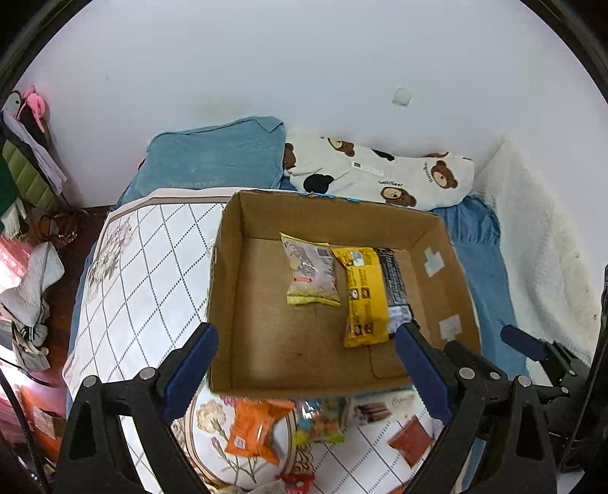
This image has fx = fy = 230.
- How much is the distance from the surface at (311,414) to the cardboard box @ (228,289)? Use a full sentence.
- The vector from the surface at (311,414) to the cardboard box @ (228,289) has a length of 19.1 centimeters.
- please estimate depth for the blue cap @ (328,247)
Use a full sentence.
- No blue cap in view, so I can't say.
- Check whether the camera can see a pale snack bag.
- yes
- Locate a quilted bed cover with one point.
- (152,266)
